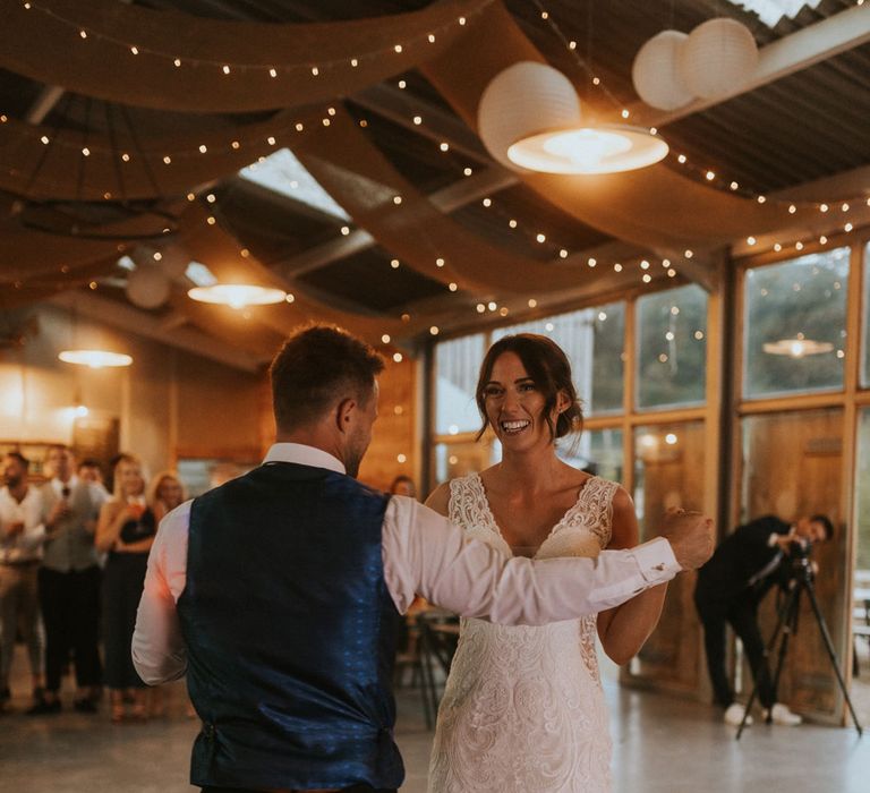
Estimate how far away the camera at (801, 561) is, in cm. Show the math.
Opposite edges: (799, 541), (804, 581)
Real span ≈ 24.9 cm
Apparent span = √((804 - 799)² + (581 - 541)²) = 40 px
Focal length ≈ 1140 px
Distance from the camera = focal length · real span / apparent span = 1140 · 24.9 / 40 = 709.6 cm
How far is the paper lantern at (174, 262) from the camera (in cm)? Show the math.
Opposite edges: (174, 245), (174, 280)
Real span ≈ 28.3 cm
Apparent span = 280 - 245 = 35 px
Distance from the camera = focal length · real span / apparent span = 1140 · 28.3 / 35 = 921.8 cm
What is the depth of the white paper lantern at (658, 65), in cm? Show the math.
Opposite edges: (665, 30), (665, 111)
Real span ≈ 32.3 cm
Apparent span = 111 - 30 = 81 px
Distance from the camera = focal length · real span / apparent span = 1140 · 32.3 / 81 = 454.6 cm
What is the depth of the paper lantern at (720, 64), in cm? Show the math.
Opposite edges: (720, 17), (719, 98)
Real span ≈ 30.5 cm
Apparent span = √((720 - 719)² + (98 - 17)²) = 81 px
Distance from the camera = focal length · real span / apparent span = 1140 · 30.5 / 81 = 429.3 cm
